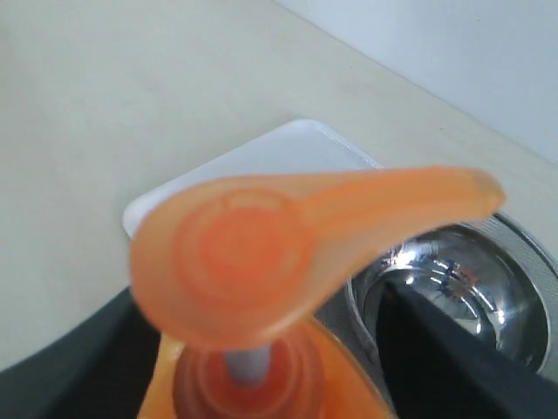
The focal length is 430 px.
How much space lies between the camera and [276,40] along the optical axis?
28.11 inches

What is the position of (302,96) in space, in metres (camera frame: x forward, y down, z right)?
(0.600, -0.135, 0.035)

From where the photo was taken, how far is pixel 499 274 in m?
0.336

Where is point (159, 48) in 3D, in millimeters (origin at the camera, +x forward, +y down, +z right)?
(671, -224, -185)

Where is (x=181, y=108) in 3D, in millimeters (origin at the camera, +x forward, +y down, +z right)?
(563, -110, -126)

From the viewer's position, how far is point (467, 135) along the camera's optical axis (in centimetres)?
55.8

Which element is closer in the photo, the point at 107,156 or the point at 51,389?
the point at 51,389

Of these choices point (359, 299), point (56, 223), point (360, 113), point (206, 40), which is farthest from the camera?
point (206, 40)

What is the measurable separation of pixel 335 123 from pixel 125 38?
1.225 ft

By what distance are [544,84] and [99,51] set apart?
0.596 m

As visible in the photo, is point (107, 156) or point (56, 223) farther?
point (107, 156)

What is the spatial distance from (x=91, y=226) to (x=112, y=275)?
0.211 feet

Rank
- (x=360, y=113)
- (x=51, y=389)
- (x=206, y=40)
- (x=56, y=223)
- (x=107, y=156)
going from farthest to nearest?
(x=206, y=40) → (x=360, y=113) → (x=107, y=156) → (x=56, y=223) → (x=51, y=389)

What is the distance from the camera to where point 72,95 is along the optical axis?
56.8cm

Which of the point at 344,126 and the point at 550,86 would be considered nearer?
the point at 550,86

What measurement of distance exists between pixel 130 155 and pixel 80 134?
0.242ft

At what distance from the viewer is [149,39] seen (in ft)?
2.256

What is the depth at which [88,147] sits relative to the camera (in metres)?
0.499

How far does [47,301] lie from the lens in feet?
1.178

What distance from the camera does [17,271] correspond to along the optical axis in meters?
0.378

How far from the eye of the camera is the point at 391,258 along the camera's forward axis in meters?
0.357

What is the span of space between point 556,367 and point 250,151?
35.0 cm

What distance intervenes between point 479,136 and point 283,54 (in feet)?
1.036
